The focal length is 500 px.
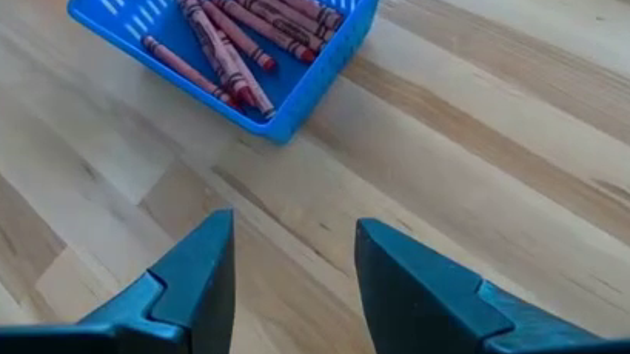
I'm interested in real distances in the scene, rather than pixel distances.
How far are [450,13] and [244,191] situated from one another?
0.158 m

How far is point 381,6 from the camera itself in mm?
304

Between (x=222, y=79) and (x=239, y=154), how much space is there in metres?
0.046

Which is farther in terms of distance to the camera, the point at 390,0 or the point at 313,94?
the point at 390,0

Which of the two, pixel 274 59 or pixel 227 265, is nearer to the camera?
pixel 227 265

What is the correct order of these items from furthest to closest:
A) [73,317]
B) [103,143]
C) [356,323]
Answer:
[103,143], [73,317], [356,323]

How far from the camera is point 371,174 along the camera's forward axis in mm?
272

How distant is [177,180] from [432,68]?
15.9cm

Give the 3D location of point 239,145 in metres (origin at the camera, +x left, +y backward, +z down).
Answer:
(0.044, -0.290, -0.019)

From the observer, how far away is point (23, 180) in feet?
0.999

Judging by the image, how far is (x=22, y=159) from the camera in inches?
12.19

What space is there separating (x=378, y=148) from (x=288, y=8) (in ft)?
0.337

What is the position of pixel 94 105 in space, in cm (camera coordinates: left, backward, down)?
(14.5, -31.4, -4.7)

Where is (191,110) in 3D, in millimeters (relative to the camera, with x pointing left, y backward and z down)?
(76, -302, -41)

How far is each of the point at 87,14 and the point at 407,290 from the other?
0.878 ft

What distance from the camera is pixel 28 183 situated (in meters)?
0.303

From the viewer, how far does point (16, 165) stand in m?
0.309

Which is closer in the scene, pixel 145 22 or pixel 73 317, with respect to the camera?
pixel 73 317

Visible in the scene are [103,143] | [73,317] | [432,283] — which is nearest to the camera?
[432,283]

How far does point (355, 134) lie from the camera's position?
281 mm

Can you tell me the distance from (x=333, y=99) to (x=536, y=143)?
10.8 centimetres

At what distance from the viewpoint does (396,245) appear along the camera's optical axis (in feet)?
0.304

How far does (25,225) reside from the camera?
29.5 cm
